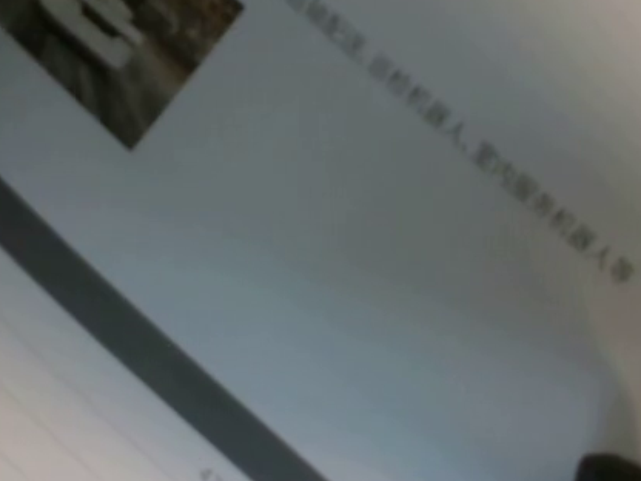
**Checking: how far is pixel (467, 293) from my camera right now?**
126 millimeters

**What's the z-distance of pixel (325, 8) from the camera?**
132 millimeters

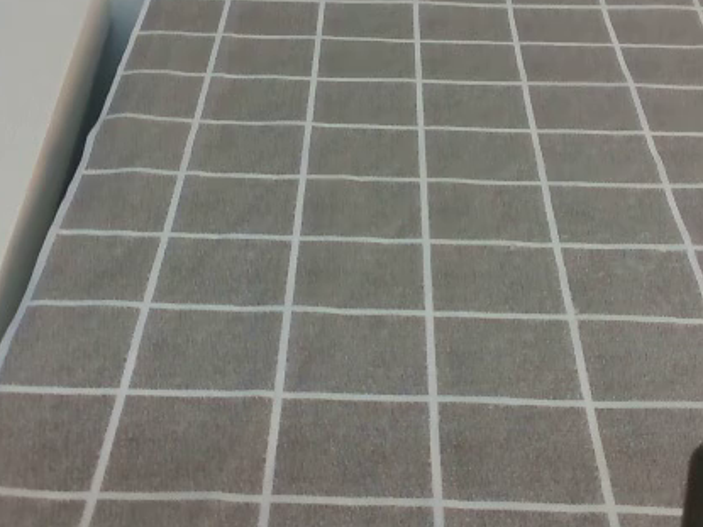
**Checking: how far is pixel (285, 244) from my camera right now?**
394 millimeters

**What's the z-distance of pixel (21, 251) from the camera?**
400 millimeters

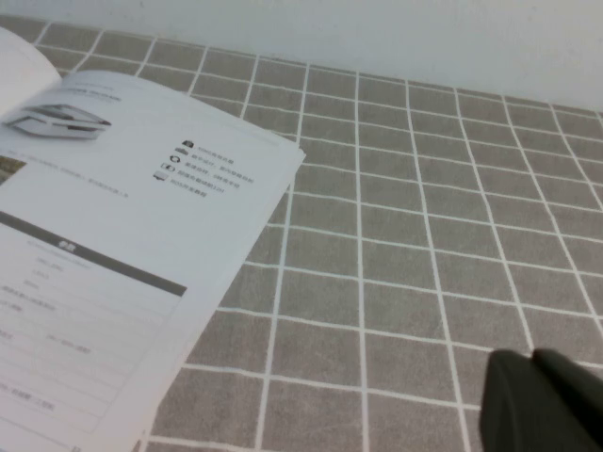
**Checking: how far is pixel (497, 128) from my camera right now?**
528 millimeters

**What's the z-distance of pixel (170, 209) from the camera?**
357 millimeters

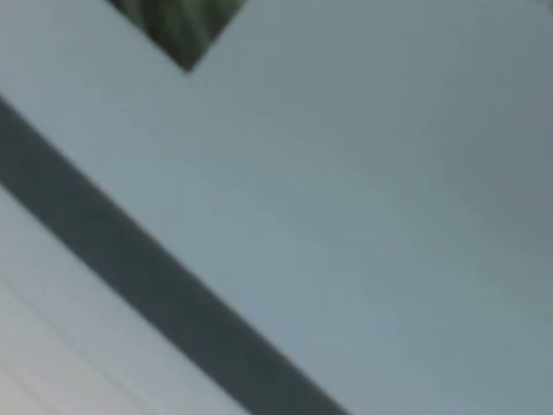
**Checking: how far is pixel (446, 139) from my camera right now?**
130 millimeters

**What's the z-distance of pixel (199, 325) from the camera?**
138 millimeters

